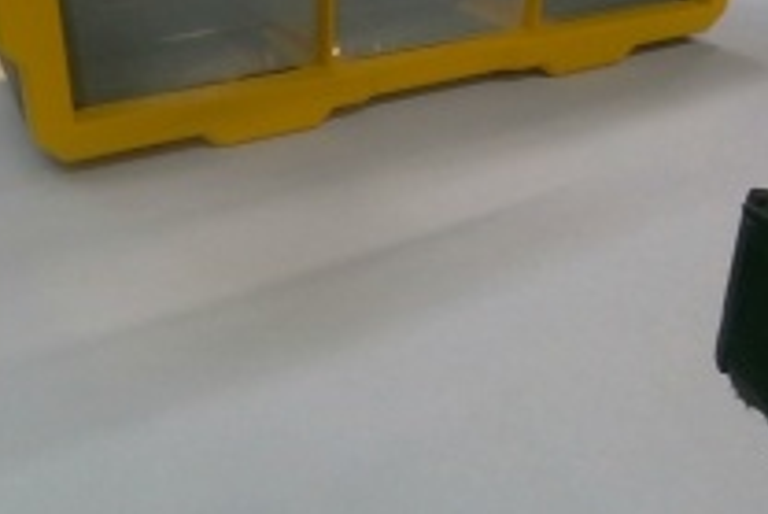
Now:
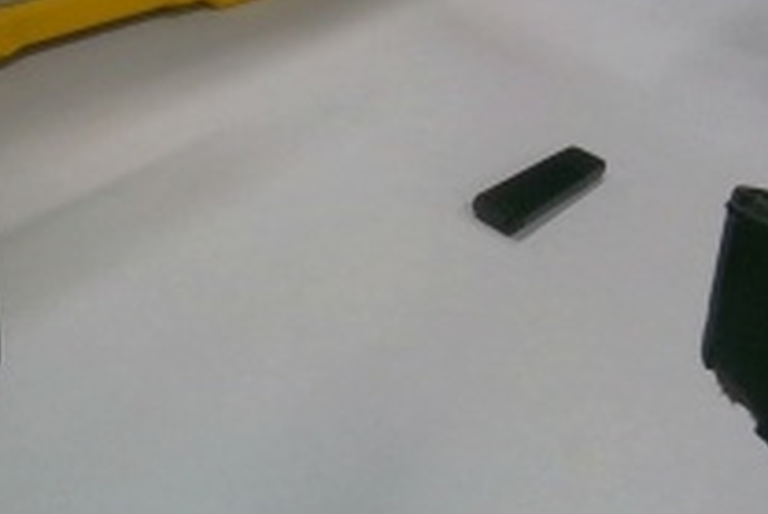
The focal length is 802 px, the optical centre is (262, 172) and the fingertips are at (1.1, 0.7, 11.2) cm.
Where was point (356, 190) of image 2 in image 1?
[708, 259]
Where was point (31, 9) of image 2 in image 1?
[386, 62]
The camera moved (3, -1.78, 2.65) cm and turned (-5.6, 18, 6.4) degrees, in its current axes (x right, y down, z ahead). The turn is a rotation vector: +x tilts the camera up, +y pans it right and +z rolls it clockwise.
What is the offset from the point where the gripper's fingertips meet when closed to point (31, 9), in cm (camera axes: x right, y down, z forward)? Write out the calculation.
In image 1: (386, 62)
Lens distortion: small
Corrected for the turn = (386, 62) rotated by (5.6, -18, -6.4) degrees = (114, -19)
Parallax in x = 114 - 31 = 83 px
Pixels from centre = 114 - 262 = -148 px
Depth = (focal length × move right - pixels from centre × move ahead) / parallax = (802 × 3 - (-148) × 2.65) / 83 = (2406 - (-392.2)) / 83 = 2798.2 / 83 = 33.7 cm
Right of the camera = (x - centre x) × depth / focal length = (31 - 262) × 33.7 / 802 = -9.7 cm
Down from the camera = (y - centre y) × depth / focal length = (9 - 172) × 33.7 / 802 = -6.8 cm
Offset = (right, down, depth) - fingertips = (-9.7, -6.8, 33.7) - (1.1, 0.7, 11.2) = (-10.8, -7.5, 22.5) cm
Between the fingers? no
